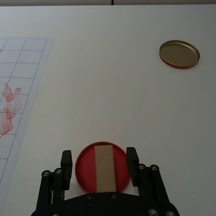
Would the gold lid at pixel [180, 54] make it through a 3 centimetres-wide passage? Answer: no
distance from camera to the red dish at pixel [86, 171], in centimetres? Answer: 20.3 centimetres
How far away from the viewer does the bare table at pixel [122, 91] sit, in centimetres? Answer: 26.9 centimetres
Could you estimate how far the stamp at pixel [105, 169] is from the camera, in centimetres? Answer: 19.1 centimetres
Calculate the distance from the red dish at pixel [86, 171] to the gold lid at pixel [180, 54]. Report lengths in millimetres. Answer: 241 millimetres
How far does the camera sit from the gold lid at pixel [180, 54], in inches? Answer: 11.7 inches
